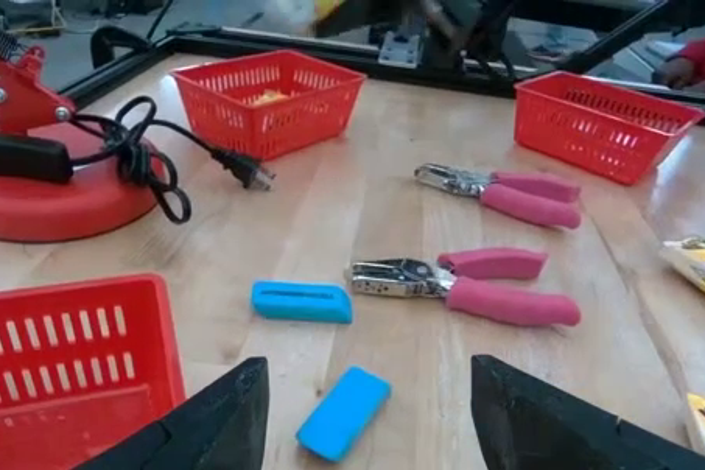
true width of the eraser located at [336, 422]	0.022 m
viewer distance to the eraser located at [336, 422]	0.231 m
